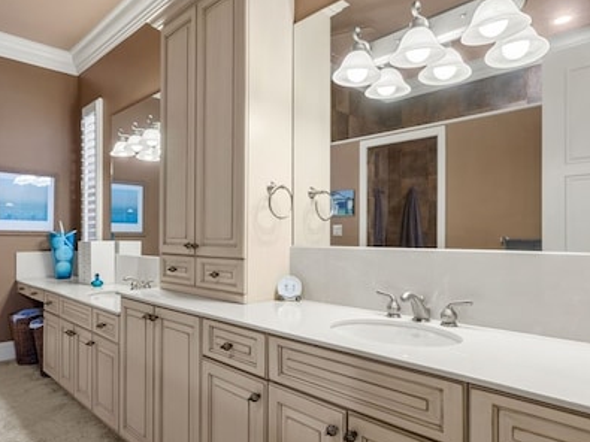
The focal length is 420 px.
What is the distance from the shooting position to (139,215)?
333cm

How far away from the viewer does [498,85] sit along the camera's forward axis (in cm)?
168

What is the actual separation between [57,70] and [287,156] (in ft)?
10.7

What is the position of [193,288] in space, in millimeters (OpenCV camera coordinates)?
(-555, 369, 2230)

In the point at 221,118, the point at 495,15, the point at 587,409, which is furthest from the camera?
the point at 221,118

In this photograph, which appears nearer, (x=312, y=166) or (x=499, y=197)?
(x=499, y=197)

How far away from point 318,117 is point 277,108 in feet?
0.73

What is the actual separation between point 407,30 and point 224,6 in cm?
88

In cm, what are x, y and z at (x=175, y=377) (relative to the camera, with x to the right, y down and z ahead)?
(-53, 69, 179)

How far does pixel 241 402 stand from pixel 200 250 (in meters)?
0.91

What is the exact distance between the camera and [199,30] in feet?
7.38

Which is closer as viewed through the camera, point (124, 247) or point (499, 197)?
point (499, 197)

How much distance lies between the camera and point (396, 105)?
1.95 meters

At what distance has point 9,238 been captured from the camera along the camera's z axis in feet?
12.3

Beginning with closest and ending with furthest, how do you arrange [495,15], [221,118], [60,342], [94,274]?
[495,15]
[221,118]
[60,342]
[94,274]

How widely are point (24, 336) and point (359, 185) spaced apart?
3255mm

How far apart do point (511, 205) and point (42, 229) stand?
4.02m

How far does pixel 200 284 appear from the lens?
2.18 metres

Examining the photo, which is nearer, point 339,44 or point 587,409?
point 587,409

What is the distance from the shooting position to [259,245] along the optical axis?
6.67ft

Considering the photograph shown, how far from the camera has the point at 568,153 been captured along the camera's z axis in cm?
149

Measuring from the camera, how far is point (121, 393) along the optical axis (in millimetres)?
2156

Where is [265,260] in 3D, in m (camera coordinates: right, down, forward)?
(-0.15, 0.20, 2.06)
